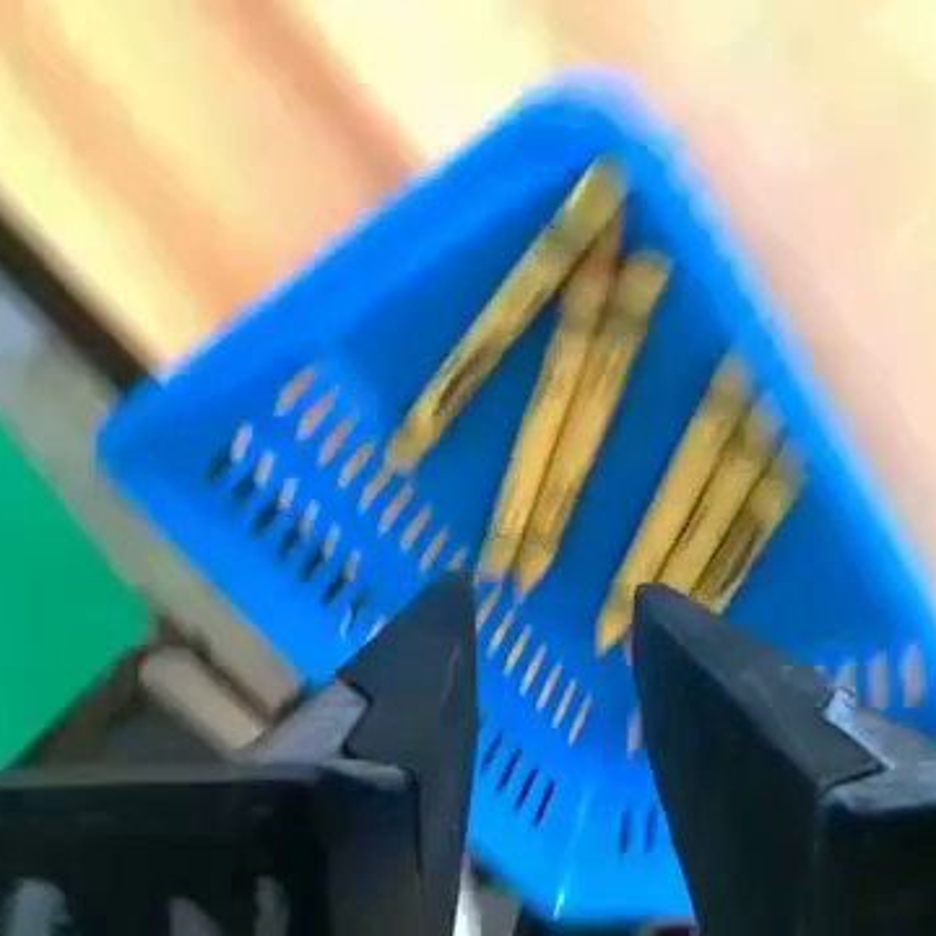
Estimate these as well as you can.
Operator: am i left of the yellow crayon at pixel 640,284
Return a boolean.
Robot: True
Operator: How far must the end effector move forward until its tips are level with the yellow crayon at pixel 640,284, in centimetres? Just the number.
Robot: 6.3
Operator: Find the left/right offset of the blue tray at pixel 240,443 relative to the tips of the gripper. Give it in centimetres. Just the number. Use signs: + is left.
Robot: 6.4
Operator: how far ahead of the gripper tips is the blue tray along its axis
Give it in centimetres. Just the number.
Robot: 7.1
